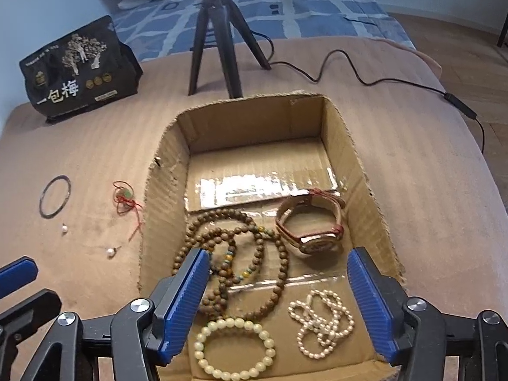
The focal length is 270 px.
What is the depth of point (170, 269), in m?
0.207
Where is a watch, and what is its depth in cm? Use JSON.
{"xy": [317, 241], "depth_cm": 21.4}
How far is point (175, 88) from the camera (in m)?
0.402
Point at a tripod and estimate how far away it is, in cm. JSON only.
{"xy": [219, 9], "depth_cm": 26.5}
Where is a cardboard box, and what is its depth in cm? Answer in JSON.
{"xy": [245, 154], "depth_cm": 29.9}
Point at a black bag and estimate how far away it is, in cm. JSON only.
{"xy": [87, 69], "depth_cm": 34.9}
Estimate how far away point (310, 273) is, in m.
0.221
